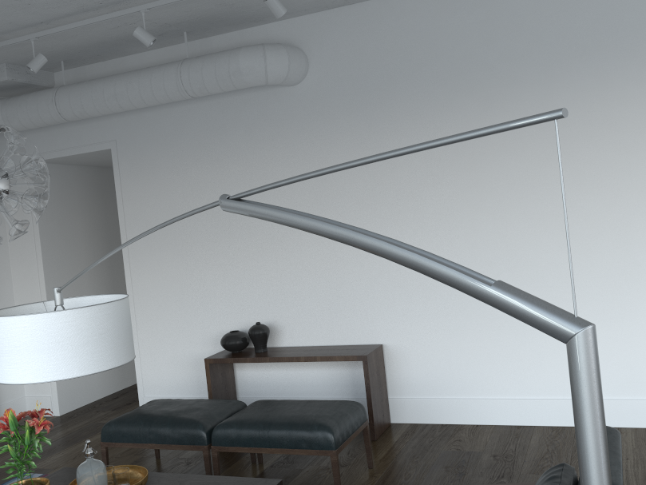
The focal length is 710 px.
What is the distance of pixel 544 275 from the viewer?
16.4 ft

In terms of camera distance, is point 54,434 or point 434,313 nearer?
point 434,313

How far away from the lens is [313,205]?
18.4 feet

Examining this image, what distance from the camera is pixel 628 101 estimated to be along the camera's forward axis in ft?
15.5

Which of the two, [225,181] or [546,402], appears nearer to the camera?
[546,402]

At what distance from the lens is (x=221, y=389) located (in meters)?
5.75

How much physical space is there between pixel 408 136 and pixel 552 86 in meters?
1.06

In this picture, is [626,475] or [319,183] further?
[319,183]

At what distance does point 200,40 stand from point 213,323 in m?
2.40

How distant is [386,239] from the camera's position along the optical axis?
914mm

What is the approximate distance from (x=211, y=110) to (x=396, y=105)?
5.27ft

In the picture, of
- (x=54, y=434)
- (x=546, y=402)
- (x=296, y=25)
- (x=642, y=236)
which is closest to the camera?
(x=642, y=236)

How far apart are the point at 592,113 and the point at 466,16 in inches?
44.0

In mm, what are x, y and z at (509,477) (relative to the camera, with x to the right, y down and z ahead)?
(1095, 1381, 4234)

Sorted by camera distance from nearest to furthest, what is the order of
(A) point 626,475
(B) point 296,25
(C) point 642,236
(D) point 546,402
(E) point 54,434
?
(A) point 626,475 → (C) point 642,236 → (D) point 546,402 → (B) point 296,25 → (E) point 54,434

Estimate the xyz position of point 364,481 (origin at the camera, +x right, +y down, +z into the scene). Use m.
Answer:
(0.25, 1.46, 4.40)

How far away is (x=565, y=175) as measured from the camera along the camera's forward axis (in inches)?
193

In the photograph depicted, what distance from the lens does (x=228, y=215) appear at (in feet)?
19.4

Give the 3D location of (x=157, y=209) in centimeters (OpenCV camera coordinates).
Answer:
(-145, -29, 617)

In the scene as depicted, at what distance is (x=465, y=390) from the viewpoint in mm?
5279

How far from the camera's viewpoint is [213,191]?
19.5 feet

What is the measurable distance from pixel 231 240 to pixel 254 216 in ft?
15.8

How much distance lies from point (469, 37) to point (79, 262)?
4.45m
